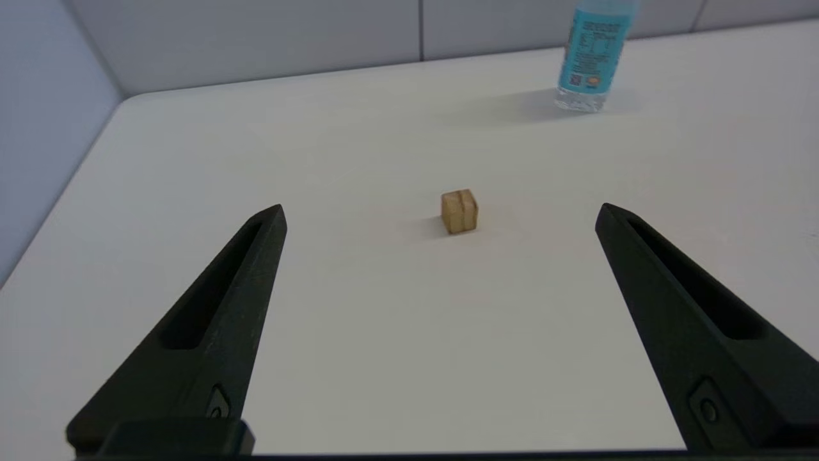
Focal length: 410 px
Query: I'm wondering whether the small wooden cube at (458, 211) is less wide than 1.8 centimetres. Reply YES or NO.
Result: NO.
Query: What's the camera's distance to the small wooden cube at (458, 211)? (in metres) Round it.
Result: 0.34 metres.
